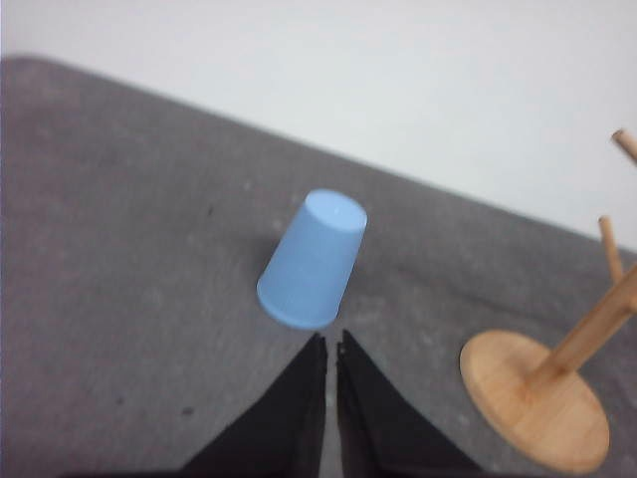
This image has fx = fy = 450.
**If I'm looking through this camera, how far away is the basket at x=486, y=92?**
The camera can't see the basket from here.

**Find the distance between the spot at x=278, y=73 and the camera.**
Around 0.695 metres.

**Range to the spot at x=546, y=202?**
0.825 metres.

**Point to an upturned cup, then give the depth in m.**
x=312, y=260, 0.384 metres

